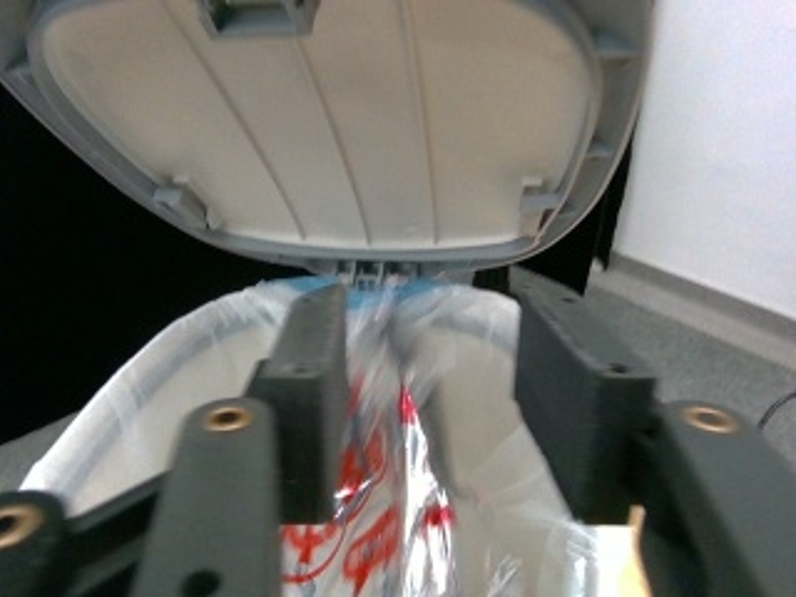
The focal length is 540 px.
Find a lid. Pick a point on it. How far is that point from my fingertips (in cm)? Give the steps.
Where the fingertips would meet: at (429, 329), depth ≈ 11.2 cm
Lid: at (347, 133), depth ≈ 18.9 cm
Ahead = object depth - fingertip depth = 18.9 - 11.2 = 7.7 cm
Right of the fingertips ≈ -2.3 cm
Down from the fingertips ≈ -6.4 cm
Distance = sqrt(ahead^2 + right^2 + down^2) = sqrt(7.7^2 + (-2.3)^2 + (-6.4)^2) = 10.3 cm
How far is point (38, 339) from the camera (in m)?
1.145
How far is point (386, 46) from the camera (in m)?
0.149
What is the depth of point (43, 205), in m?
1.035
